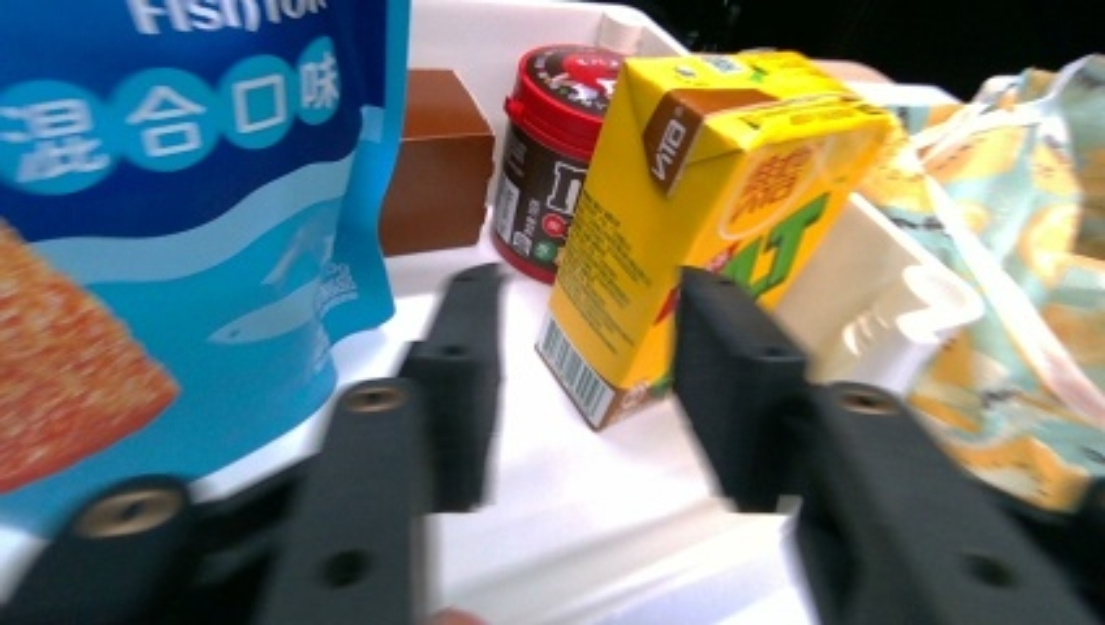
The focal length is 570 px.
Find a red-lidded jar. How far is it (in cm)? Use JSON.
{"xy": [561, 154], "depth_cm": 19.4}
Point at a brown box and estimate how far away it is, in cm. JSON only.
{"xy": [436, 154], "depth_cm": 19.9}
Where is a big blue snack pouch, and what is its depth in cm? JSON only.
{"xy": [168, 196], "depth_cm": 9.9}
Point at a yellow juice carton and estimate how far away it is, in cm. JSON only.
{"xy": [704, 196], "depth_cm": 12.7}
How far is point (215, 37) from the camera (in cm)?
9.3
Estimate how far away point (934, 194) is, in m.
0.178
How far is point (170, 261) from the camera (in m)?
0.106
